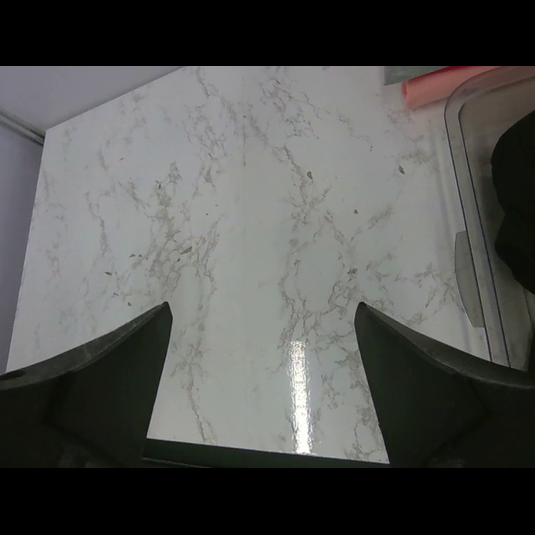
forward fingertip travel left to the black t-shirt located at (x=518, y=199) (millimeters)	173
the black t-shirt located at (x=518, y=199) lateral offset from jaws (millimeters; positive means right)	+249
